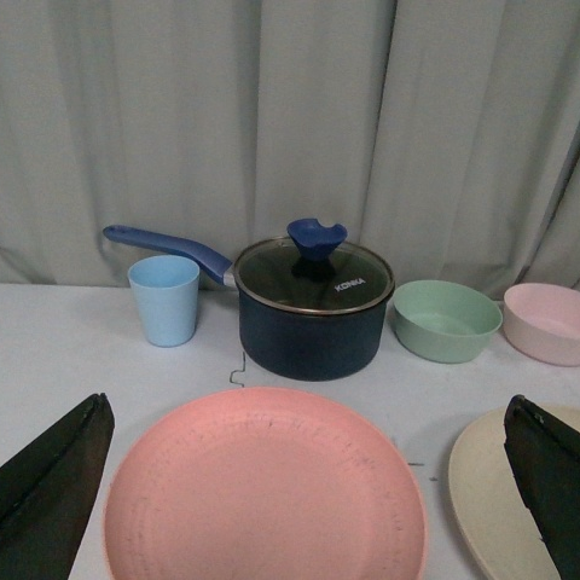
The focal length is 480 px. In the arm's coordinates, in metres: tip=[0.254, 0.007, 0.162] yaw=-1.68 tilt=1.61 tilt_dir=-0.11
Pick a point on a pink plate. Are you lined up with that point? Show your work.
Pink plate: at (265, 488)
Spot straight below the gripper: below the picture
Error right in the picture ≈ 0.010 m
Error up in the picture ≈ 0.187 m
Picture right, in the arm's axes = (cos(yaw), sin(yaw)) = (cos(-1.68), sin(-1.68)) = (-0.109, -0.994)
Picture up, in the arm's axes = (-sin(yaw), cos(yaw)) = (0.994, -0.109)
Move = error right × picture right + error up × picture up = 0.010 × (-0.109, -0.994) + 0.187 × (0.994, -0.109) = (0.185, -0.030) m
New position = tip + move = (0.254, 0.007) + (0.185, -0.030) = (0.439, -0.023) m
Distance to move = √(0.185² + (-0.030)²) = 0.187 m
Lined up (within 0.02 m)? 0.187 ≥ 0.02, so no
